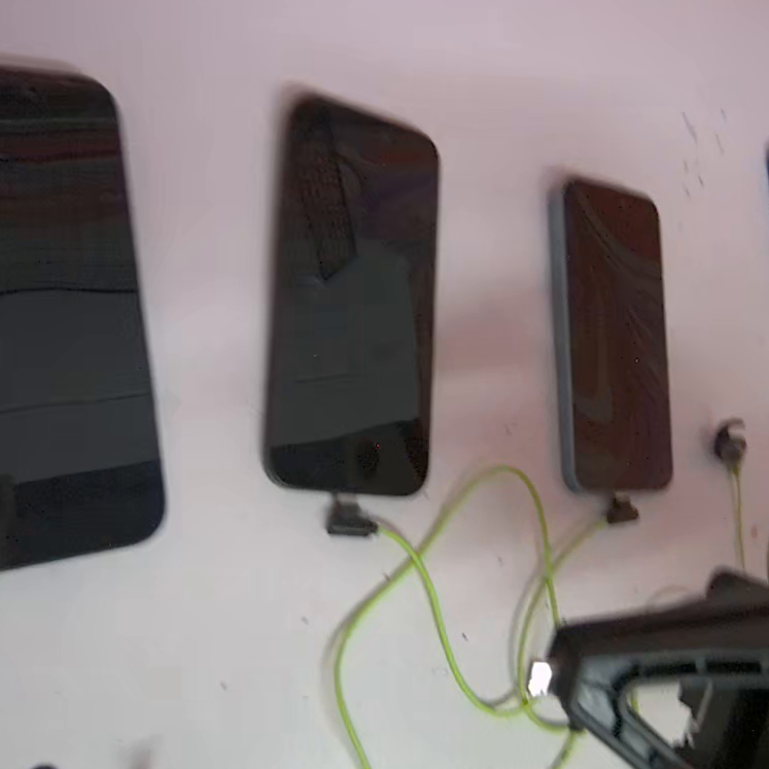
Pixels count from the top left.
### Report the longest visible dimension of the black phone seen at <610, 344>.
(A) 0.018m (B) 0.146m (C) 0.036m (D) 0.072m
B

